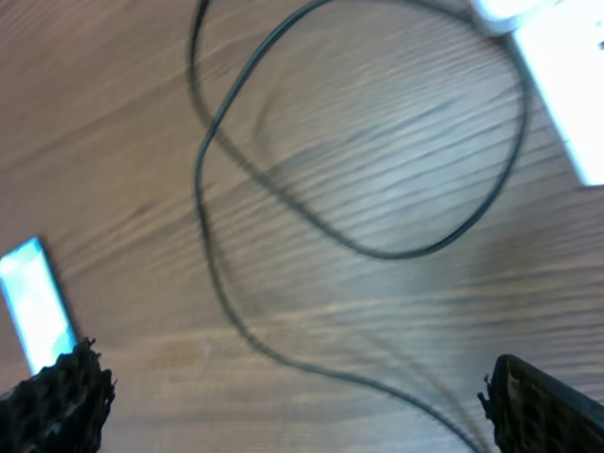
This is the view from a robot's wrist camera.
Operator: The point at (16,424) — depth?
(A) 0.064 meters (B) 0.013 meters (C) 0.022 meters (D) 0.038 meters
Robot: (A)
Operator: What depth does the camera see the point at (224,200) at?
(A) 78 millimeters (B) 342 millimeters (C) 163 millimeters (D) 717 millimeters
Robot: (B)
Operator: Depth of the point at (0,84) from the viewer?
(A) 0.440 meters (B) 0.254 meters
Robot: (A)
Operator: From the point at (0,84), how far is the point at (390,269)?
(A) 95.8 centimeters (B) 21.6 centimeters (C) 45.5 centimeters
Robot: (C)
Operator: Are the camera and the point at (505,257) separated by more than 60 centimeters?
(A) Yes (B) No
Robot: (B)
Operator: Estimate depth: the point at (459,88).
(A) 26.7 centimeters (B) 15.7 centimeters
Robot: (A)
